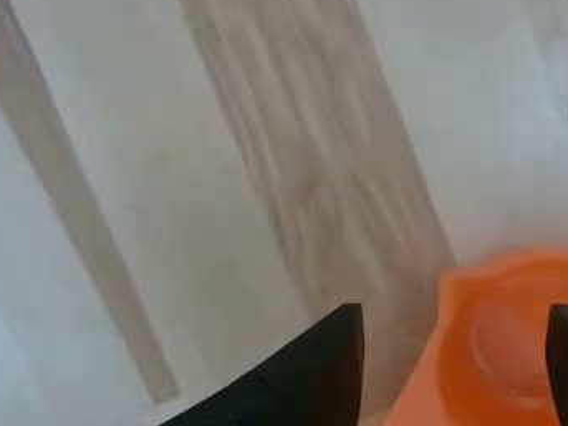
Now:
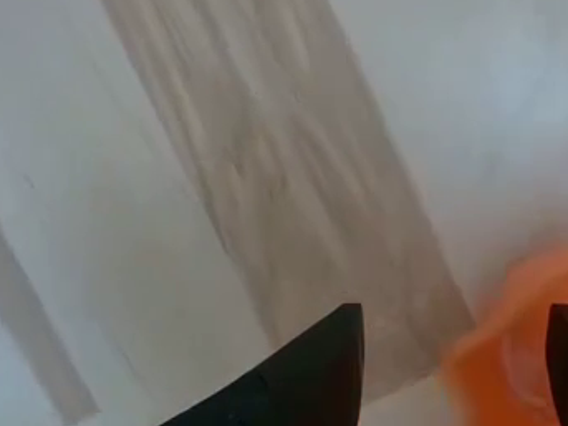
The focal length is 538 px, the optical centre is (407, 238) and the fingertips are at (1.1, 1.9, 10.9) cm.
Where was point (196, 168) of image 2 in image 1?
[269, 201]
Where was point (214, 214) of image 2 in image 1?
[282, 243]
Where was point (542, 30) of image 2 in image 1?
[559, 107]
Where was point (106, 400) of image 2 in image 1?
[186, 387]
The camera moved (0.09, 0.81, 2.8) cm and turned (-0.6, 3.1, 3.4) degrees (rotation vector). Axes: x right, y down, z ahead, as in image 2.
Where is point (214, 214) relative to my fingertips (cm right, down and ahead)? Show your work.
Same point in image 1: (282, 243)
Lens distortion: small
Corrected for the turn = (282, 243) rotated by (0.6, -3.1, -3.4) degrees = (251, 246)
Parallax in x = 251 - 214 = 37 px
Pixels from centre = 251 - 407 = -156 px
Depth = (focal length · move right - pixels from centre · move ahead) / parallax = (538 · 0.09 - (-156) · 2.8) / 37 = (48.42 - (-436.8)) / 37 = 485.22 / 37 = 13.1 cm
Right of the camera = (x - centre x) · depth / focal length = (214 - 407) · 13.1 / 538 = -4.7 cm
Down from the camera = (y - centre y) · depth / focal length = (214 - 238) · 13.1 / 538 = -0.6 cm
From the fingertips = (right, down, depth) - fingertips = (-4.7, -0.6, 13.1) - (1.1, 1.9, 10.9) = (-5.8, -2.5, 2.2) cm
Would closing now pinch that exact spot? no
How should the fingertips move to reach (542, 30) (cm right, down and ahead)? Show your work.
Same point in image 1: (559, 107)
Lens distortion: small
Corrected for the turn = (559, 107) rotated by (0.6, -3.1, -3.4) degrees = (520, 95)
Parallax in y = 95 - 30 = 65 px
Pixels from centre = 95 - 238 = -143 px
Depth = (focal length · move down - pixels from centre · move ahead) / parallax = (538 · 0.81 - (-143) · 2.8) / 65 = (435.78 - (-400.4)) / 65 = 836.18 / 65 = 12.9 cm
Right of the camera = (x - centre x) · depth / focal length = (542 - 407) · 12.9 / 538 = 3.2 cm
Down from the camera = (y - centre y) · depth / focal length = (30 - 238) · 12.9 / 538 = -5.0 cm
From the fingertips = (right, down, depth) - fingertips = (3.2, -5.0, 12.9) - (1.1, 1.9, 10.9) = (2.1, -6.9, 2.0) cm
Would closing now pinch that exact spot? no
